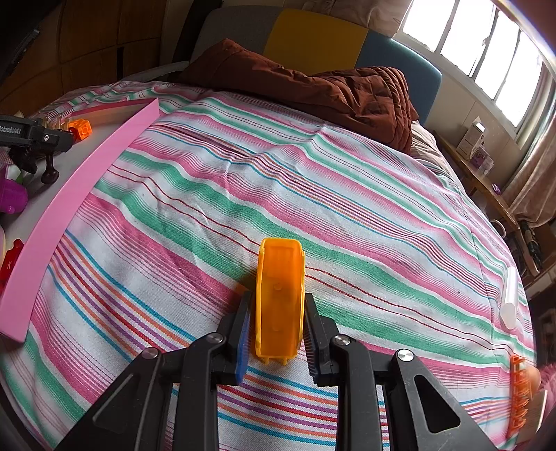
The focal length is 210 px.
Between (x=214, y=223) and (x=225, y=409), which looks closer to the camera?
(x=225, y=409)

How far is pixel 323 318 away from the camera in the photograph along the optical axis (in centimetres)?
9.6

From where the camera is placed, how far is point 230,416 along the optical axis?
0.256ft

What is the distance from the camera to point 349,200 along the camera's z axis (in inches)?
8.11

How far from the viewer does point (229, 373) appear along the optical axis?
2.55 inches

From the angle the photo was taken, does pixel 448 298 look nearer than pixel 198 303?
No

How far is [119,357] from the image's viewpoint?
0.248 feet

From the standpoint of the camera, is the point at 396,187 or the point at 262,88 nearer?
the point at 396,187

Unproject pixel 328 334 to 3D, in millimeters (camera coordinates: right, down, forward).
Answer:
(22, 40, 84)

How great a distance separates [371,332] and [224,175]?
171 mm

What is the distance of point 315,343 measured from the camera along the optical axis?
3.04 inches

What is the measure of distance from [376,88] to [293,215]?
42.5 cm

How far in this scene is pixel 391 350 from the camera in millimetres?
121

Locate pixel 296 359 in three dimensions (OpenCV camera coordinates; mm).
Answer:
(11, 65, 106)

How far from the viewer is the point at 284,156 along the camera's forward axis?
8.50 inches

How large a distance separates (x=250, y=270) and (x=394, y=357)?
0.097 metres

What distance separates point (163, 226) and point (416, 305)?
20.8 cm
